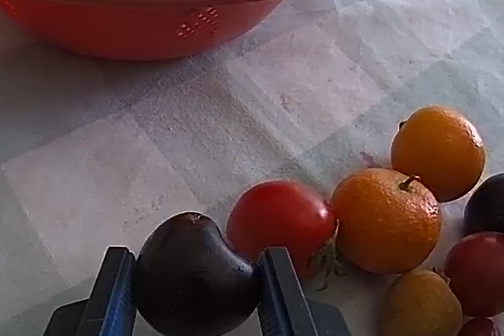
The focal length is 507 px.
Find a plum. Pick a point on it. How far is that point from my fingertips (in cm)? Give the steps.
Where the fingertips would meet: at (193, 267), depth ≈ 13.1 cm
Plum: at (192, 288), depth ≈ 10.6 cm
Ahead = object depth - fingertip depth = 10.6 - 13.1 = -2.5 cm
Right of the fingertips ≈ 0.0 cm
Down from the fingertips ≈ -0.2 cm
Straight-line distance = √(ahead² + right² + down²) = √((-2.5)² + 0.0² + (-0.2)²) = 2.5 cm
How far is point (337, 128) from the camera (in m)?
0.20
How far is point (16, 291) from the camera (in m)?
0.14
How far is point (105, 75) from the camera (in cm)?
20.6
